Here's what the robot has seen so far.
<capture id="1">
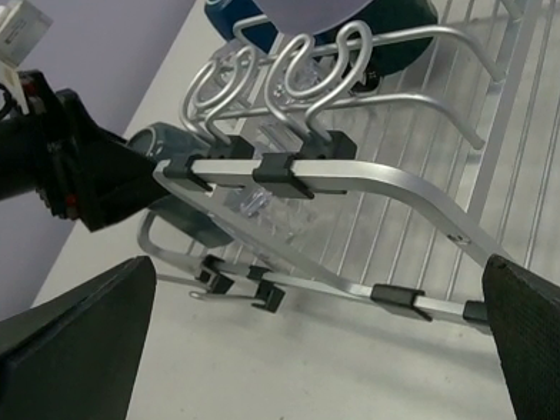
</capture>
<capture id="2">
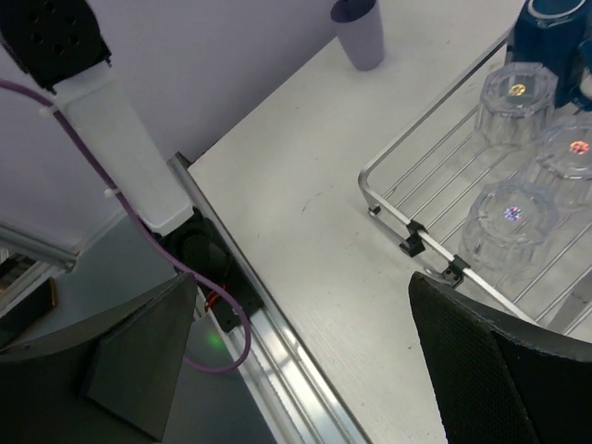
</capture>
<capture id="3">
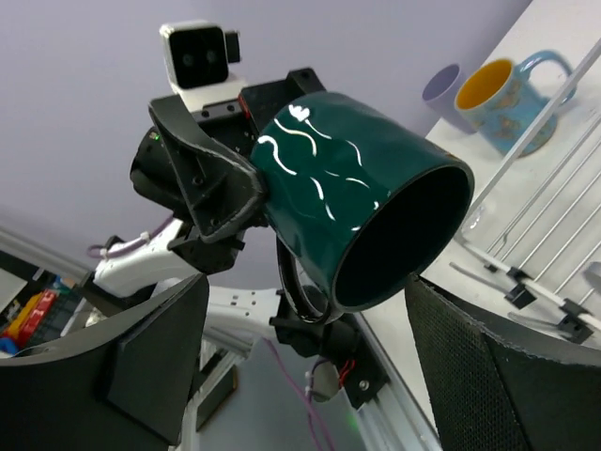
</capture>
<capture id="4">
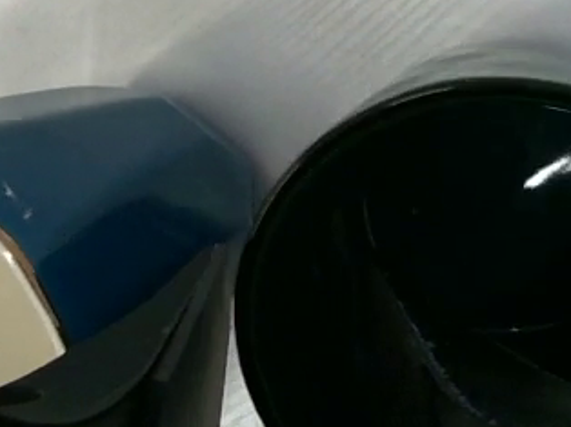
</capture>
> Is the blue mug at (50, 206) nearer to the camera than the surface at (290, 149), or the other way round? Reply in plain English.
The blue mug at (50, 206) sits closer.
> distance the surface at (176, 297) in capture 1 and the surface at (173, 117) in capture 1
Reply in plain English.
Best guess: 11.6in.
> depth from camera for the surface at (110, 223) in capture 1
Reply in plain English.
Estimated at 16.7in.
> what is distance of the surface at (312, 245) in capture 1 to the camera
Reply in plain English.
Around 20.4in.
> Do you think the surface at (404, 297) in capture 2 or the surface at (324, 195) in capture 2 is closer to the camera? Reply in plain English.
Pretty sure it's the surface at (404, 297) in capture 2.
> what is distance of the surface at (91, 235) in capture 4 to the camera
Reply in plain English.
5.1in.
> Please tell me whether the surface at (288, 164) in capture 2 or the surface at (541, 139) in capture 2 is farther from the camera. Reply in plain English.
The surface at (288, 164) in capture 2 is further.
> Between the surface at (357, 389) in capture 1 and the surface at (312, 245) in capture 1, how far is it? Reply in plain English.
Around 5.5in.
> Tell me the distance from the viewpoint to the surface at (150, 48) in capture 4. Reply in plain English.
Roughly 8.4in.
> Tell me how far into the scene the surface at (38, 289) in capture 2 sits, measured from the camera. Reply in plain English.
28.1in, roughly.
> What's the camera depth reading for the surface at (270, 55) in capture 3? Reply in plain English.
The depth is 26.2in.
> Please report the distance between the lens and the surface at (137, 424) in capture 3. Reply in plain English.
It's about 3.5in away.
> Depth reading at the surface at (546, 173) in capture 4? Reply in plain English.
7.2in.
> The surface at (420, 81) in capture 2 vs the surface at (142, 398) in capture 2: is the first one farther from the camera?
Yes
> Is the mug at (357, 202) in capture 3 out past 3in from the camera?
Yes
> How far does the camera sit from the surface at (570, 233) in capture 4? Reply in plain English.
The depth is 7.3in.
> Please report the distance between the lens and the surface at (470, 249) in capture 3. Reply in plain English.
About 16.6in.
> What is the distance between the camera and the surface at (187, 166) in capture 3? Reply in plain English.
Its depth is about 9.3in.
